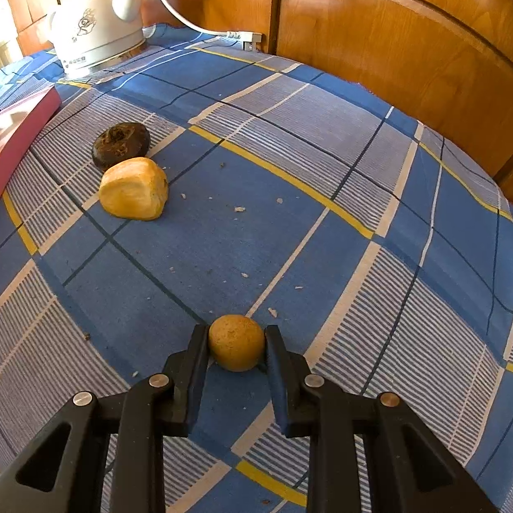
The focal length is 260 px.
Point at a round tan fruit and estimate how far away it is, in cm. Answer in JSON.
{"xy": [237, 348], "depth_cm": 10.7}
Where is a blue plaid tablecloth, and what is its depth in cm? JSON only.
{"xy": [323, 244], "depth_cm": 14.7}
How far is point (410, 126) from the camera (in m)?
0.203
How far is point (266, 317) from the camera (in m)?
0.129
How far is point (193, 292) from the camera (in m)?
0.133
